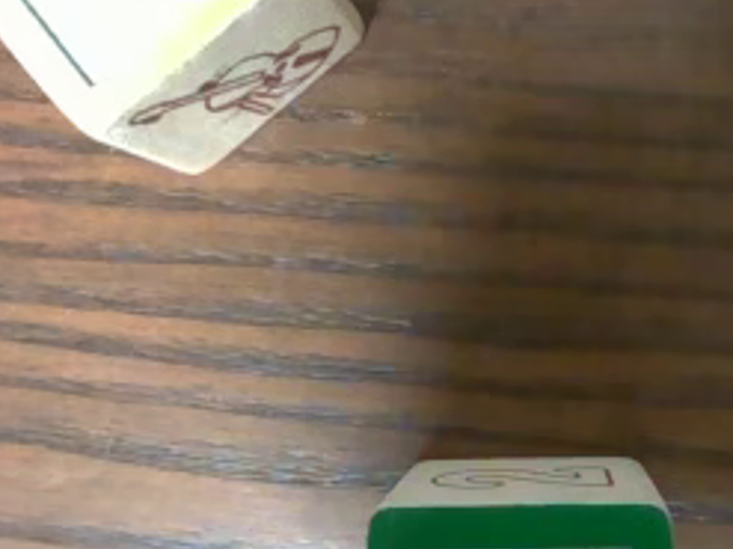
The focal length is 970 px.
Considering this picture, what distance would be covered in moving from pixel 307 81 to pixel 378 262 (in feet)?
0.080

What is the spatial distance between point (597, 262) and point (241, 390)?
1.93 inches

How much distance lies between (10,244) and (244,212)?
32mm

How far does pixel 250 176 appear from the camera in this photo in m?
0.130

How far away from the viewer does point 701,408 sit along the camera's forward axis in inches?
4.62

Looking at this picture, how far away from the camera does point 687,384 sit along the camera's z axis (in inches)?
4.64

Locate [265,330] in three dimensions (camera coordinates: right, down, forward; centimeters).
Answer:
(-1.2, 0.7, 12.9)

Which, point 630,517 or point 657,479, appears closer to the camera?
point 630,517

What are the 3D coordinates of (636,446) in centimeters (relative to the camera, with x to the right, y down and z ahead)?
(3.5, 2.2, 11.9)

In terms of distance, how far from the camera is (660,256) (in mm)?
119

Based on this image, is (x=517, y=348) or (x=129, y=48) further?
(x=517, y=348)

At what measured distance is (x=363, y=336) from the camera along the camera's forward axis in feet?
0.414

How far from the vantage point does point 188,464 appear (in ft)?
0.427

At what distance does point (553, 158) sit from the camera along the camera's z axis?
0.122 metres

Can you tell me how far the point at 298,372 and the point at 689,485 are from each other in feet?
0.173

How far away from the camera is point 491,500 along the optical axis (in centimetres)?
9.1

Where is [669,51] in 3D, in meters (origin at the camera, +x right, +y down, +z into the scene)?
(0.039, -0.028, 0.120)

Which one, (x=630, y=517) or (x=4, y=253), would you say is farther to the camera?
(x=4, y=253)

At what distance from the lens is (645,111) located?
0.395 feet

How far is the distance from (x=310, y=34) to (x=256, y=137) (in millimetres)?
20
